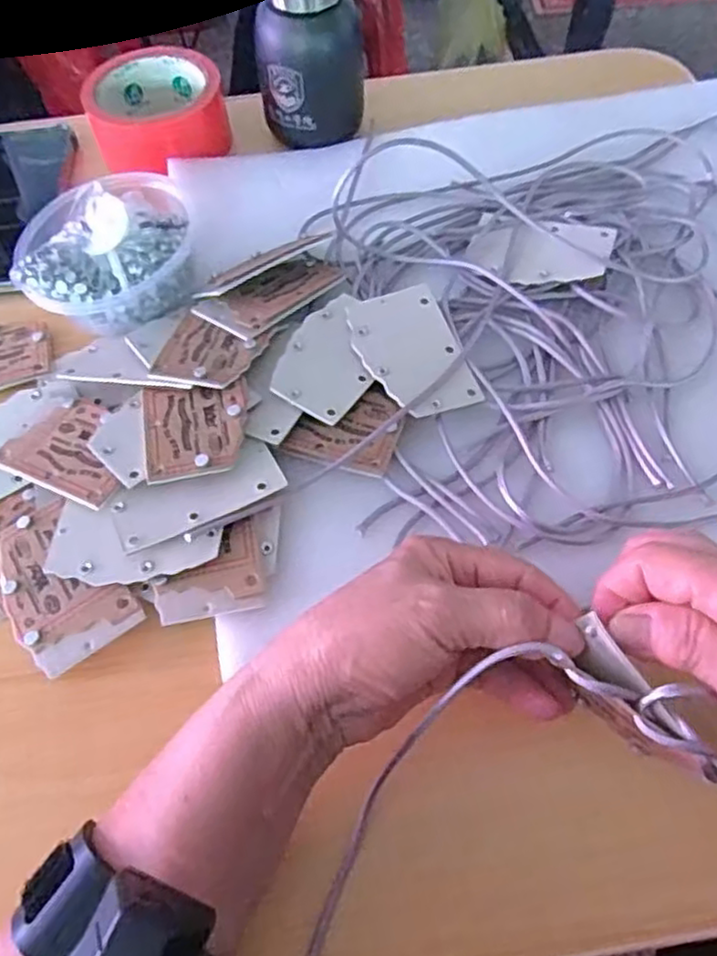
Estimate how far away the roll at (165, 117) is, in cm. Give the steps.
Opposite edges: (83, 112), (227, 112)
Actual size ≈ 10.4 cm
Apparent size = 227 − 83 = 144 px
Focal length ≈ 700 px
Distance from the camera = focal length × actual size / apparent size = 700 × 10.4 / 144 = 50.6 cm
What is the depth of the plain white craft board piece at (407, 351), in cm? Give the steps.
Opposite edges: (380, 296), (439, 414)
Actual size ≈ 7.4 cm
Apparent size = √((439 − 380)² + (414 − 296)²) = 132 px
Distance from the camera = focal length × actual size / apparent size = 700 × 7.4 / 132 = 39.2 cm
